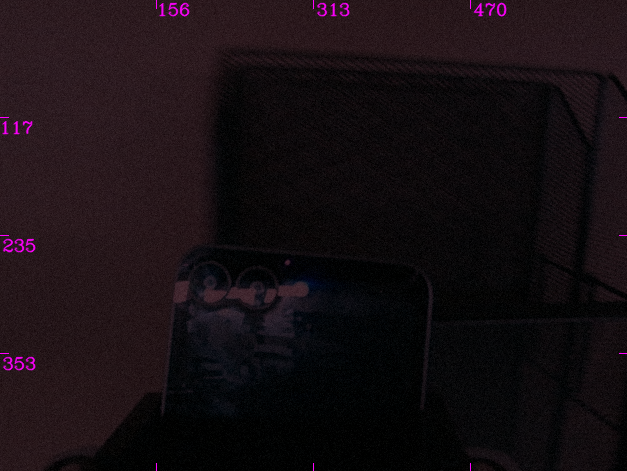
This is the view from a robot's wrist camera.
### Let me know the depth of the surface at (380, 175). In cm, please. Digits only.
37.1

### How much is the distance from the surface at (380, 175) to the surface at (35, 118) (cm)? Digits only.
24.4

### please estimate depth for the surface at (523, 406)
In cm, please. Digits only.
40.1

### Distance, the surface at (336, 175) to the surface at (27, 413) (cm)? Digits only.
29.4

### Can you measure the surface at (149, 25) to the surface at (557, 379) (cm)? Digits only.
38.0

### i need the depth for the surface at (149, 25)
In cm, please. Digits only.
33.8

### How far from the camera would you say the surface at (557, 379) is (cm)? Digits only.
35.3

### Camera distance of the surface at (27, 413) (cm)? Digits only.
37.9

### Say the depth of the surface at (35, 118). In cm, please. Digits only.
34.2

